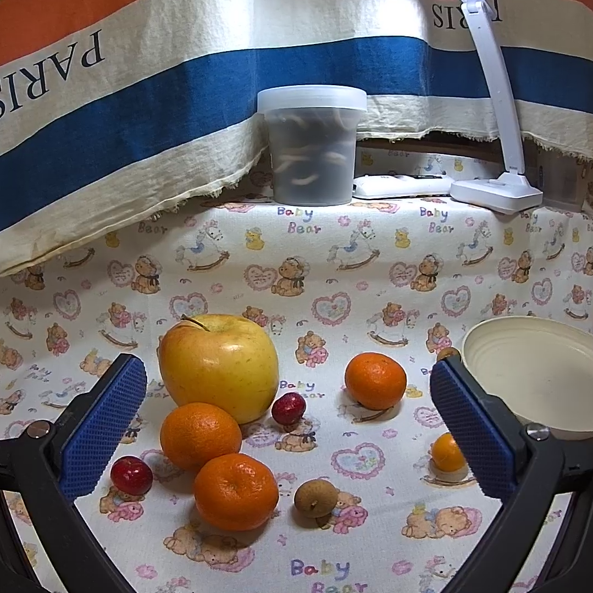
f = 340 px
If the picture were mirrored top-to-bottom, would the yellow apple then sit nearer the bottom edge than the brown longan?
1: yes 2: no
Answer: 1
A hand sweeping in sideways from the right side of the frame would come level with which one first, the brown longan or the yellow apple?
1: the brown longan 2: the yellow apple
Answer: 1
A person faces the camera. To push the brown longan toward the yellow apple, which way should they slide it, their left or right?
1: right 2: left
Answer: 1
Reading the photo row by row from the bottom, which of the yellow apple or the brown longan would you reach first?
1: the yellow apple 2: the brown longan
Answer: 2
